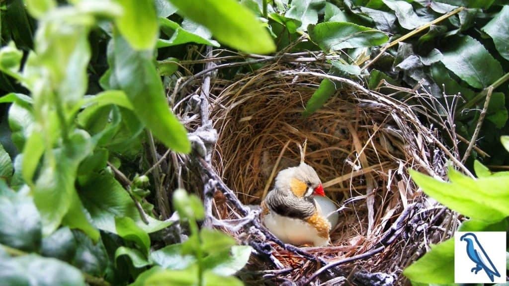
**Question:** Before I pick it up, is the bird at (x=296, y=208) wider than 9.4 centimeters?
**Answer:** nope

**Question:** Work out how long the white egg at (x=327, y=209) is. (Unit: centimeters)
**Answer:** 3.2 centimeters

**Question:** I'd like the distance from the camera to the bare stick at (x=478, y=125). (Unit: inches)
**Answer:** 23.0 inches

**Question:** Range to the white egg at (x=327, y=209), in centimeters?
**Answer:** 74.2 centimeters

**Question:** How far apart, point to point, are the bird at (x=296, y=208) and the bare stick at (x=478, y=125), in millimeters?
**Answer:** 183 millimeters

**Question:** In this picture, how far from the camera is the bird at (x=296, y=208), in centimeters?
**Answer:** 68.6 centimeters

